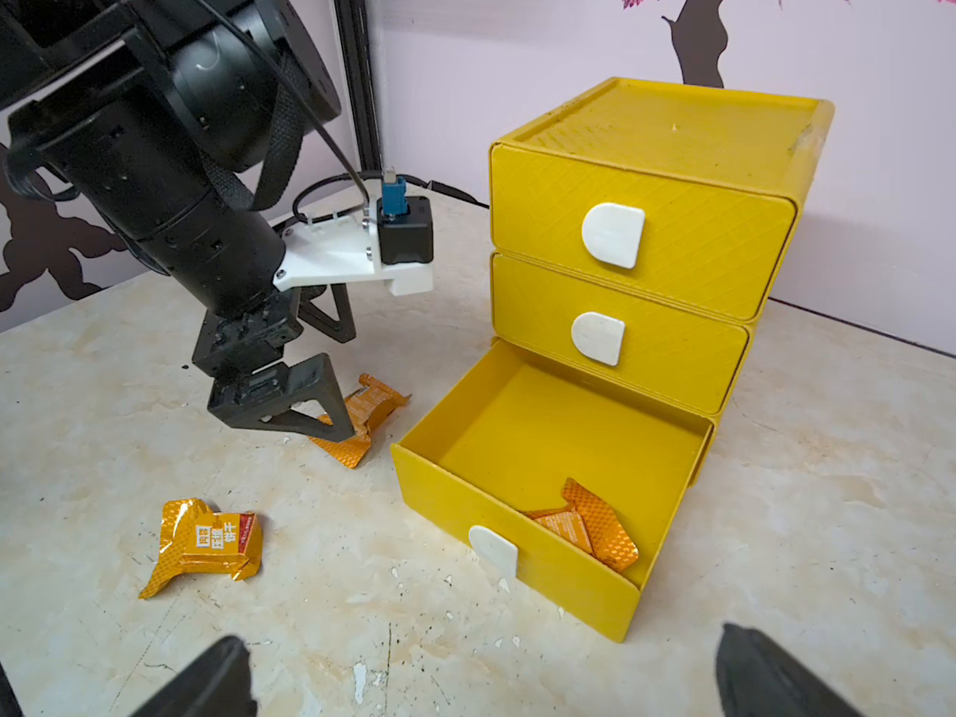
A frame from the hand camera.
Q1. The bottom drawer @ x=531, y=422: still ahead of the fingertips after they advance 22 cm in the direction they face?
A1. yep

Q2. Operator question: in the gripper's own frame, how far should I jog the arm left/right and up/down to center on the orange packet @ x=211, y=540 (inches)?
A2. left by 7.8 in and down by 6.3 in

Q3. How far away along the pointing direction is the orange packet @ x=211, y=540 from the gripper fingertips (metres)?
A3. around 0.198 m

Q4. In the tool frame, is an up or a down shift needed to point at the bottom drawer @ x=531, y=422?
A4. down

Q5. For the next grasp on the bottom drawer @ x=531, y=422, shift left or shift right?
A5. right

